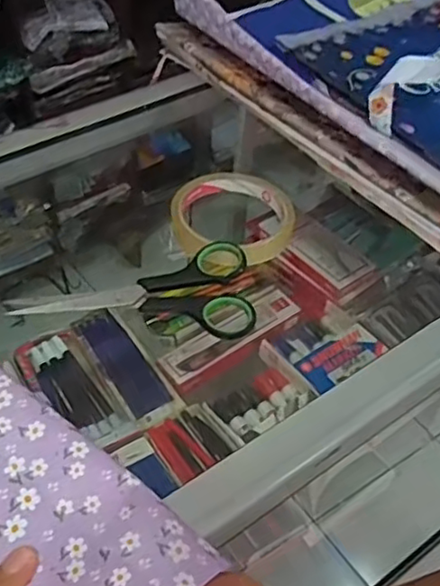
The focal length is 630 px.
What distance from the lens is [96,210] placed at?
165.9cm

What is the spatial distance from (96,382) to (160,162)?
3.572ft

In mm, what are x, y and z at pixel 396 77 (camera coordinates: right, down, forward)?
(138, -169, 514)

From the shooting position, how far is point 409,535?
4.745ft

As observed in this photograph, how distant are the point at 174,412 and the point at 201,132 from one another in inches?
44.40

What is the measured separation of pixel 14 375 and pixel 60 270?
1.244 m

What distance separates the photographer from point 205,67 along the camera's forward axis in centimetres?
60.3

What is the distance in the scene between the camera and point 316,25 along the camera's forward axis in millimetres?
677

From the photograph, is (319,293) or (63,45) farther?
(63,45)

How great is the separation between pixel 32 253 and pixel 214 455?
3.633ft

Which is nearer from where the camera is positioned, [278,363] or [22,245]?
[278,363]

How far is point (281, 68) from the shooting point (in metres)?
0.535

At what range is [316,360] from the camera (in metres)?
0.632

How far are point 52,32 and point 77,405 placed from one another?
2.913 feet

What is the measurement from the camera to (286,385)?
2.032ft

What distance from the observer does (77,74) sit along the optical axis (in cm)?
135.6

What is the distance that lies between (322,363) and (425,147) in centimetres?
22.5

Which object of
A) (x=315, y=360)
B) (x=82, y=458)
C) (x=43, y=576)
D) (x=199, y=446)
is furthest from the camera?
(x=315, y=360)

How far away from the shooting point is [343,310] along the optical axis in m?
0.677

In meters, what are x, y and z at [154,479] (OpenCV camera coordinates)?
(-0.058, 0.164, 0.546)

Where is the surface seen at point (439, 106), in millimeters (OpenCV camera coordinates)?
(187, -159, 559)

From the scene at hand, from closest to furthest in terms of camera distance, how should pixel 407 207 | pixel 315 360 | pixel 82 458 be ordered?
1. pixel 82 458
2. pixel 407 207
3. pixel 315 360

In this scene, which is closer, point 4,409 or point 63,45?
point 4,409
